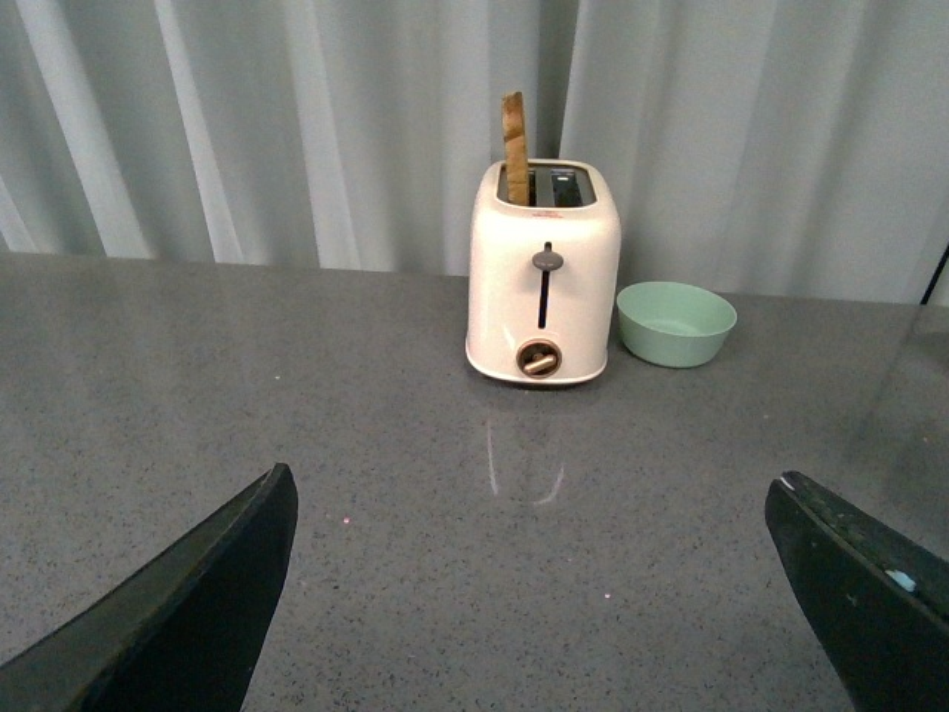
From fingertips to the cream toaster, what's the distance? About 0.38 m
